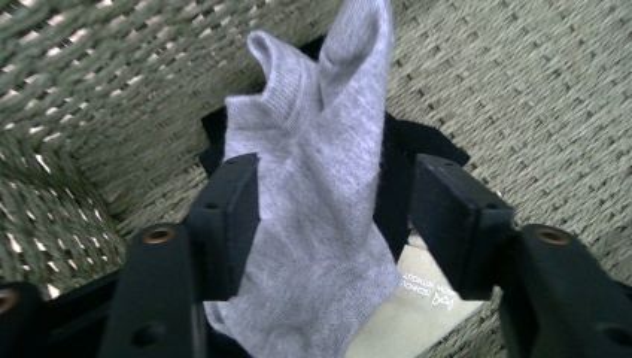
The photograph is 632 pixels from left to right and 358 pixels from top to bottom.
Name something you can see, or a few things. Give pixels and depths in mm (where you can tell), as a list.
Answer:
- cream sock [416, 306]: 162 mm
- black sock [416, 149]
- grey sock [321, 163]

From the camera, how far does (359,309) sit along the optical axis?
13.5 cm

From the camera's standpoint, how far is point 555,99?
0.620 feet

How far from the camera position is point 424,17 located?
191 mm

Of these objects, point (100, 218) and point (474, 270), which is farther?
point (100, 218)

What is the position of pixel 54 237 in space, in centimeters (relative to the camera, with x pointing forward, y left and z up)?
(12.6, 10.3, -2.3)

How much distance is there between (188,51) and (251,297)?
0.411 feet

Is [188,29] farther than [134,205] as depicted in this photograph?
No

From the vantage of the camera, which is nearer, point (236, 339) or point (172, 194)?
point (236, 339)

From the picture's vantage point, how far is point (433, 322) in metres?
0.162

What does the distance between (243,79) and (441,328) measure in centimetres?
17.1

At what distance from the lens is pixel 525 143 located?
7.34 inches

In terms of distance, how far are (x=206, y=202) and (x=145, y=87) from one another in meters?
0.127

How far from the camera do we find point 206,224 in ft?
0.237

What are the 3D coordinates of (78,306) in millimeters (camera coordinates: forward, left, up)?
(66, 49, -26)

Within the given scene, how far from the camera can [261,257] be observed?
0.439ft

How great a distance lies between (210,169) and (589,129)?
213 millimetres

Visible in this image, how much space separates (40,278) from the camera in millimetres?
109
